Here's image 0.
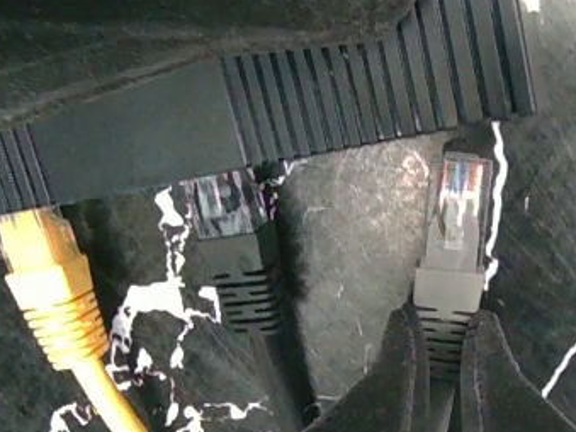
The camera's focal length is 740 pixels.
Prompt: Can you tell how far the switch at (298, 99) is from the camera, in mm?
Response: 125

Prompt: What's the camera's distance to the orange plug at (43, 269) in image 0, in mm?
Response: 162

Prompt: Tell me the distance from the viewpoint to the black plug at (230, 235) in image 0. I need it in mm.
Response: 150

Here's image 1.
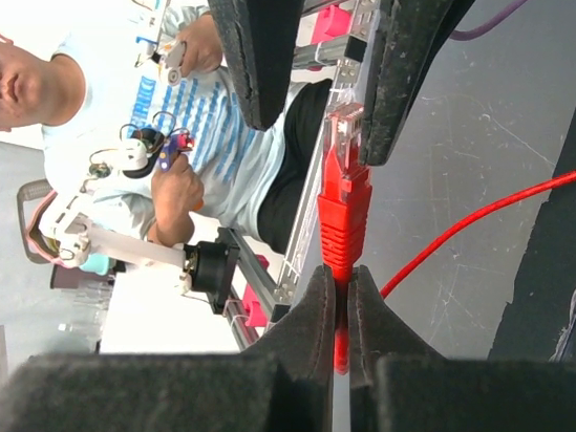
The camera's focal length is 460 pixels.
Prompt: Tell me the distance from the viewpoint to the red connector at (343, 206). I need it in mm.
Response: 110

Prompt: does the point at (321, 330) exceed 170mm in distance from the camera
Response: No

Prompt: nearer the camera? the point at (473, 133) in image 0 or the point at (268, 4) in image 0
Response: point at (268, 4) in image 0

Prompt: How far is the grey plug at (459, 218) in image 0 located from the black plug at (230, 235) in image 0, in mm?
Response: 45

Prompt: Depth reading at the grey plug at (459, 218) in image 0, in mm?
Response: 132

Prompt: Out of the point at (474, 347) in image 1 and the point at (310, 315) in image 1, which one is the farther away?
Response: point at (474, 347) in image 1

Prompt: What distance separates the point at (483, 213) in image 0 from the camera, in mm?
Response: 131

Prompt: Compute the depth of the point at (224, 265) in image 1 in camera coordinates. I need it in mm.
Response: 983

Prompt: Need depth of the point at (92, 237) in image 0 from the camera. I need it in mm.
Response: 177

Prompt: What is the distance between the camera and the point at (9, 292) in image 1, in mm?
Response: 2459

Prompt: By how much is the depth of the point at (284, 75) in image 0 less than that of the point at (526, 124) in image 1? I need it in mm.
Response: 217

